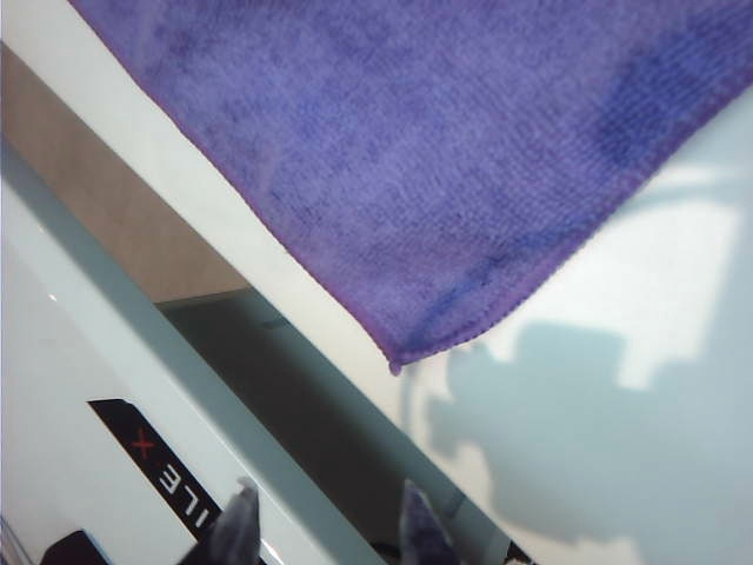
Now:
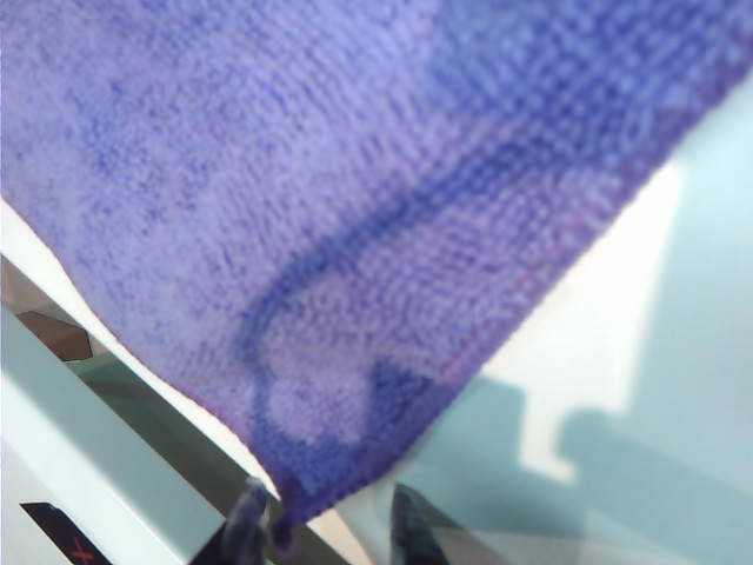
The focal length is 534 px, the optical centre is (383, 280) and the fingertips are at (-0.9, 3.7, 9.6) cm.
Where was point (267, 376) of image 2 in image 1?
[403, 278]
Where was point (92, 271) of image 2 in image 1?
[281, 201]
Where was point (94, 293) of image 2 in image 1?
[282, 216]
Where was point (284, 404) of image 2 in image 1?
[407, 301]
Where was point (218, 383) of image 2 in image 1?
[362, 282]
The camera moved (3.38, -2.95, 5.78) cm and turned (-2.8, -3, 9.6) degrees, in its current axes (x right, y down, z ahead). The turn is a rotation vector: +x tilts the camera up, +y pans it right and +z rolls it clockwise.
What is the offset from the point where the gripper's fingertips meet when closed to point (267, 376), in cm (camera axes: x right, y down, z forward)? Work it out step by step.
Match in image 1: (403, 278)
Lens distortion: small
With the camera's turn undone = (403, 278) rotated by (2.8, 3, -9.6) degrees = (428, 246)
Parallax in x = 428 - 267 = 161 px
Pixels from centre = 428 - 383 = 45 px
Depth = (focal length · move right - pixels from centre · move ahead) / parallax = (534 · 3.38 - 45 · 5.78) / 161 = (1804.92 - 260.1) / 161 = 1544.82 / 161 = 9.6 cm
Right of the camera = (x - centre x) · depth / focal length = (267 - 383) · 9.6 / 534 = -2.1 cm
Down from the camera = (y - centre y) · depth / focal length = (376 - 280) · 9.6 / 534 = 1.7 cm
Offset = (right, down, depth) - fingertips = (-2.1, 1.7, 9.6) - (-0.9, 3.7, 9.6) = (-1.2, -2.0, 0.0) cm
Between the fingers? maybe
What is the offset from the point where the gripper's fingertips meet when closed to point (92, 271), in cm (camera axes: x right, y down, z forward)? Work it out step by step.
Match in image 1: (281, 201)
Lens distortion: small
With the camera's turn undone = (281, 201) rotated by (2.8, 3, -9.6) degrees = (295, 191)
Parallax in x = 295 - 92 = 203 px
Pixels from centre = 295 - 383 = -88 px
Depth = (focal length · move right - pixels from centre · move ahead) / parallax = (534 · 3.38 - (-88) · 5.78) / 203 = (1804.92 - (-508.64)) / 203 = 2313.56 / 203 = 11.4 cm
Right of the camera = (x - centre x) · depth / focal length = (92 - 383) · 11.4 / 534 = -6.2 cm
Down from the camera = (y - centre y) · depth / focal length = (271 - 280) · 11.4 / 534 = -0.2 cm
Offset = (right, down, depth) - fingertips = (-6.2, -0.2, 11.4) - (-0.9, 3.7, 9.6) = (-5.3, -3.9, 1.8) cm
Between the fingers? no
